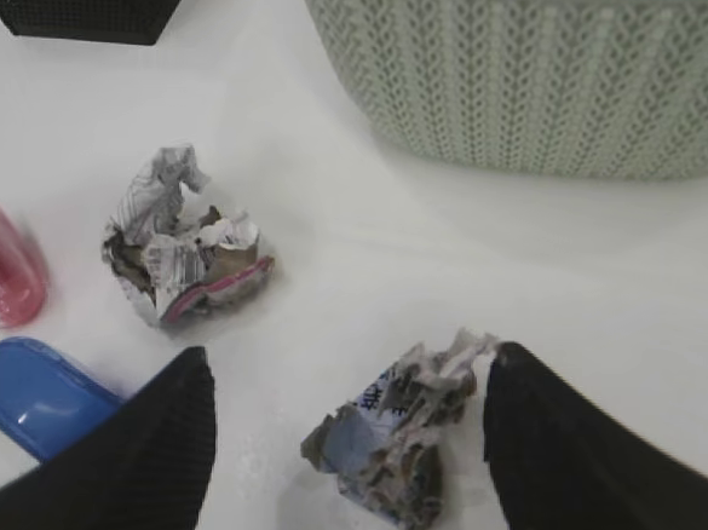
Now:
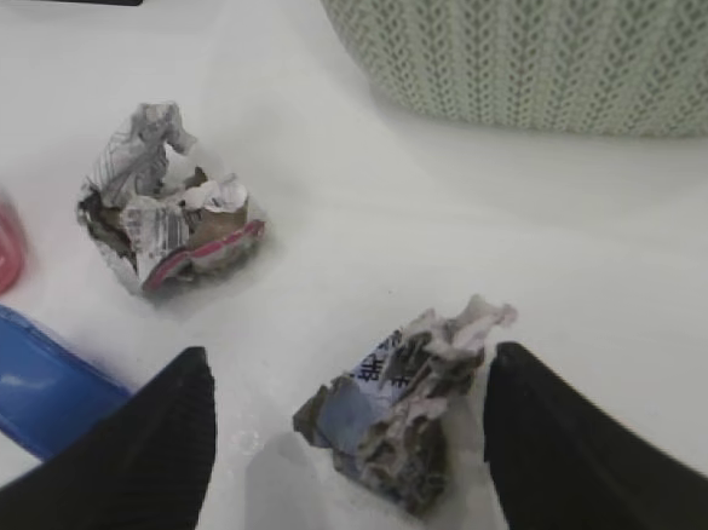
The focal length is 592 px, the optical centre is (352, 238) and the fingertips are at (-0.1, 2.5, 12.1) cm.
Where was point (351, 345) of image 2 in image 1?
[356, 376]
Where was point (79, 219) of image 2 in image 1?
[103, 257]
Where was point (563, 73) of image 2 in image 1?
[552, 114]
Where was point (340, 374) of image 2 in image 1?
[344, 403]
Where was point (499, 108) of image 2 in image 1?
[491, 146]
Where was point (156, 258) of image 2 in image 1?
[173, 292]
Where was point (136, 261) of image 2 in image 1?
[155, 296]
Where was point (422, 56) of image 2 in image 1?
[419, 96]
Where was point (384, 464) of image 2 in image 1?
[384, 488]
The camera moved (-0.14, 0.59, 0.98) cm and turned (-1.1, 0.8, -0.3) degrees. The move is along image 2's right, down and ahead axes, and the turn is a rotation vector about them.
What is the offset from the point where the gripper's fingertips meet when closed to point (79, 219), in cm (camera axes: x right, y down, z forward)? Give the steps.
Match in image 1: (103, 257)
Lens distortion: small
Without the rotation = (103, 257) rotated by (1.1, -0.8, 0.3) degrees = (93, 244)
Disparity in y = 244 - 219 = 25 px
Pixels from centre = 244 - 238 = 6 px
Depth = (focal length * move down - pixels from centre * move ahead) / disparity = (592 * 0.59 - 6 * 0.98) / 25 = (349.28 - 5.88) / 25 = 343.4 / 25 = 13.7 cm
Right of the camera = (x - centre x) * depth / focal length = (79 - 352) * 13.7 / 592 = -6.3 cm
Down from the camera = (y - centre y) * depth / focal length = (219 - 238) * 13.7 / 592 = -0.4 cm
From the fingertips = (right, down, depth) - fingertips = (-6.3, -0.4, 13.7) - (-0.1, 2.5, 12.1) = (-6.2, -2.9, 1.6) cm
Between the fingers? no
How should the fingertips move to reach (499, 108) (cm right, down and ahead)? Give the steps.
Match in image 1: (491, 146)
Lens distortion: small
Without the rotation = (491, 146) rotated by (1.1, -0.8, 0.3) degrees = (483, 135)
Disparity in y = 135 - 108 = 27 px
Pixels from centre = 135 - 238 = -103 px
Depth = (focal length * move down - pixels from centre * move ahead) / disparity = (592 * 0.59 - (-103) * 0.98) / 27 = (349.28 - (-100.94)) / 27 = 450.22 / 27 = 16.7 cm
Right of the camera = (x - centre x) * depth / focal length = (499 - 352) * 16.7 / 592 = 4.1 cm
Down from the camera = (y - centre y) * depth / focal length = (108 - 238) * 16.7 / 592 = -3.7 cm
From the fingertips = (right, down, depth) - fingertips = (4.1, -3.7, 16.7) - (-0.1, 2.5, 12.1) = (4.2, -6.2, 4.6) cm
Between the fingers? no
